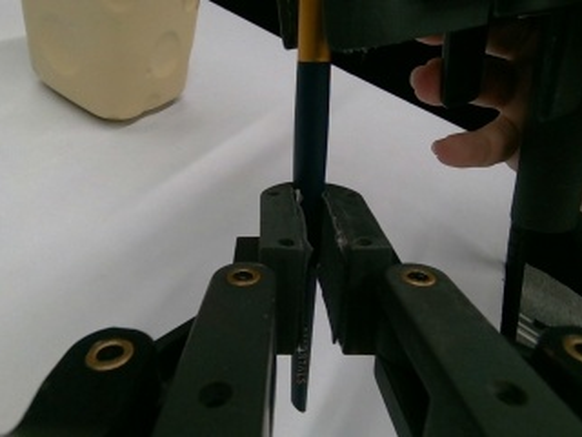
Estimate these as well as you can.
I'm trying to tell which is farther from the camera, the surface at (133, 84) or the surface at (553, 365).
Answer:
The surface at (133, 84).
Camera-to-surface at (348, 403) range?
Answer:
17.5cm.
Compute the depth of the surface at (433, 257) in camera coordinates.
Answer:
26.4cm.
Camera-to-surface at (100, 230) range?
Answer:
19.7cm.
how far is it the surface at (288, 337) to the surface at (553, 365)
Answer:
4.6cm.
